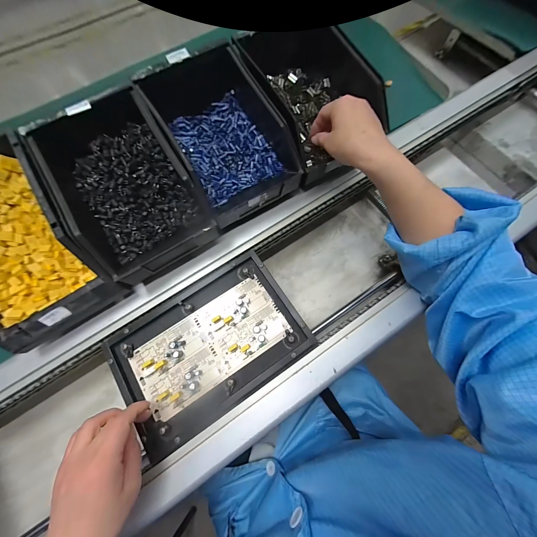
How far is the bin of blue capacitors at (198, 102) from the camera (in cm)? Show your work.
Edges: (184, 60), (270, 206)
Real size: about 26.2 cm
Apparent size = sqrt((270 - 184)^2 + (206 - 60)^2) = 169 px
Focal length: about 230 px
Depth = focal length * real size / apparent size = 230 * 26.2 / 169 = 35.7 cm
